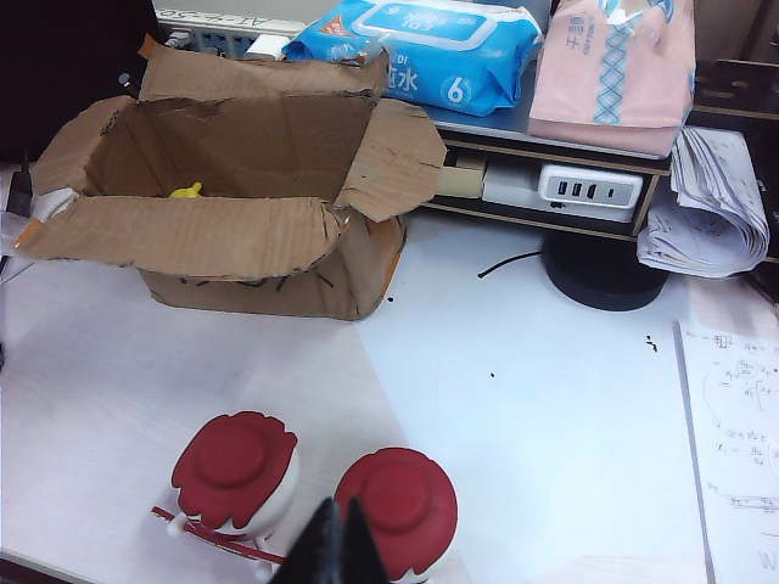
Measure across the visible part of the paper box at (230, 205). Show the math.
True size ≈ 20.1 cm
Opposite edges: (224, 310), (240, 61)
Size in pixels = sqrt((240 - 224)^2 + (310 - 61)^2) = 250 px
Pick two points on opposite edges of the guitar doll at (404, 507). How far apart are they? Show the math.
True size ≈ 6.3 cm
Opposite edges: (366, 455), (439, 556)
Size in pixels = sqrt((439 - 366)^2 + (556 - 455)^2) = 125 px
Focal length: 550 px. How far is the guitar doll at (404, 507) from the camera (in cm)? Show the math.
Distance from the camera = focal length * true size / size in pixels = 550 * 6.3 / 125 = 27.7 cm
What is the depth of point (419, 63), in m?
0.443
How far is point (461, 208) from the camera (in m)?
0.497
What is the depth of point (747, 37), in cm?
53.7
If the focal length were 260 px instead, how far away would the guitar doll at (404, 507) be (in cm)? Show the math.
Distance from the camera = focal length * true size / size in pixels = 260 * 6.3 / 125 = 13.1 cm
